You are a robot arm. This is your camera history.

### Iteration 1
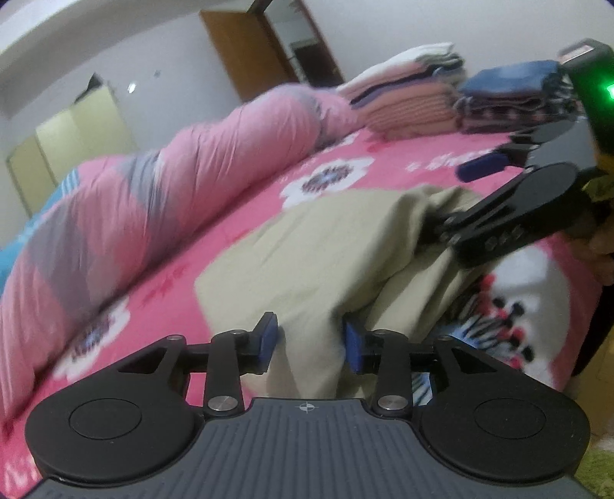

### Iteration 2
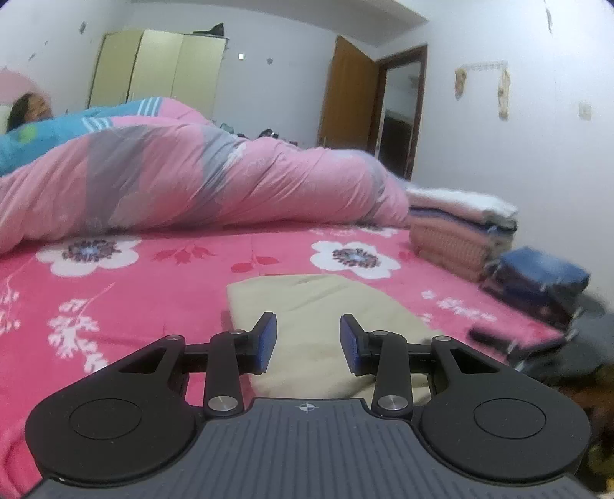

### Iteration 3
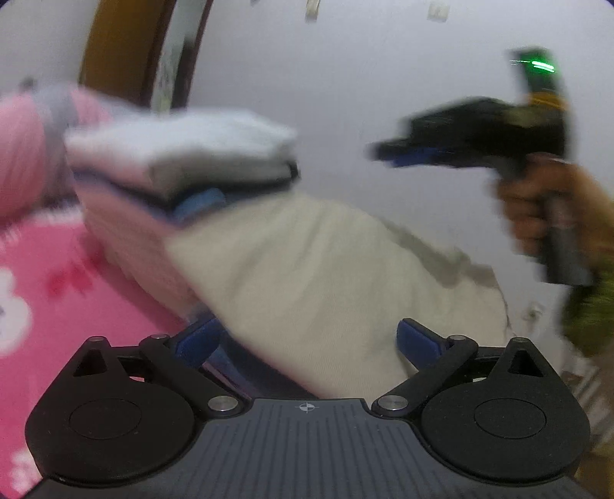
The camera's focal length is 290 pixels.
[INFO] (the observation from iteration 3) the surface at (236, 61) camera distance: 132.2 cm
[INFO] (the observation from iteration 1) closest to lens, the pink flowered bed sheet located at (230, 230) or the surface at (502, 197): the surface at (502, 197)
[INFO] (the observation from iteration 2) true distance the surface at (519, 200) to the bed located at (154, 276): 178.6 cm
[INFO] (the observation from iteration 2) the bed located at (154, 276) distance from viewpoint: 42.2 cm
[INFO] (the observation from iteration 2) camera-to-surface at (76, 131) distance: 42.4 cm
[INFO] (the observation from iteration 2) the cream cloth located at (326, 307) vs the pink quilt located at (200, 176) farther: the pink quilt
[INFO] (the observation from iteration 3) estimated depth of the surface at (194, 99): 155.0 cm
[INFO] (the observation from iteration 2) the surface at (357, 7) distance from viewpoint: 219.9 cm
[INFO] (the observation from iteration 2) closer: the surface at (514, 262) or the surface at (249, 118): the surface at (514, 262)
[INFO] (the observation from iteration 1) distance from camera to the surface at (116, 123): 165.3 cm
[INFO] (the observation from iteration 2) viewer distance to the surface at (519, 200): 133.8 cm
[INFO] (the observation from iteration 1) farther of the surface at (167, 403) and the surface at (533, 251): the surface at (533, 251)
